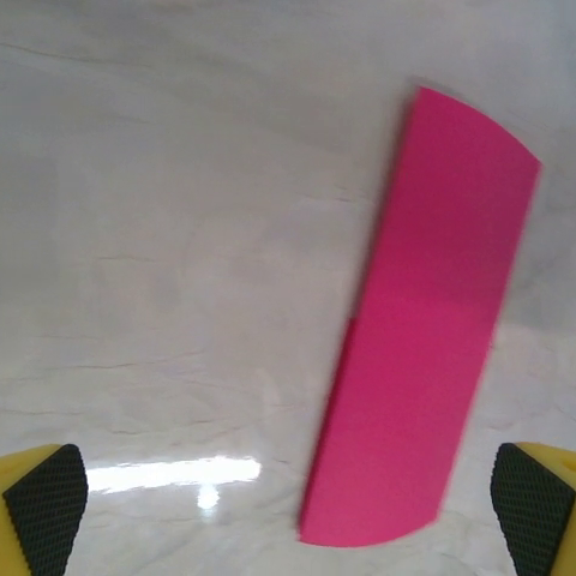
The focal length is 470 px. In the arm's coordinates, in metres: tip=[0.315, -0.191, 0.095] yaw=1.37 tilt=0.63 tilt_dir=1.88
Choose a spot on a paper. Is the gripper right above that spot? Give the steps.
Paper: at (435, 325)
Spot straight below the gripper: (162, 364)
Gap right in the picture ≈ 0.129 m
Gap up in the picture ≈ -0.004 m
Picture right, in the arm's axes = (cos(yaw), sin(yaw)) = (cos(1.37), sin(1.37)) = (0.199, 0.980)
Picture up, in the arm's axes = (-sin(yaw), cos(yaw)) = (-0.980, 0.199)
Move = gap right × picture right + gap up × picture up = 0.129 × (0.199, 0.980) + (-0.004) × (-0.980, 0.199) = (0.030, 0.126) m
New position = tip + move = (0.315, -0.191) + (0.030, 0.126) = (0.345, -0.065) m
Distance to move = √(0.030² + 0.126²) = 0.130 m
Lined up (within 0.02 m)? 0.130 ≥ 0.02, so no
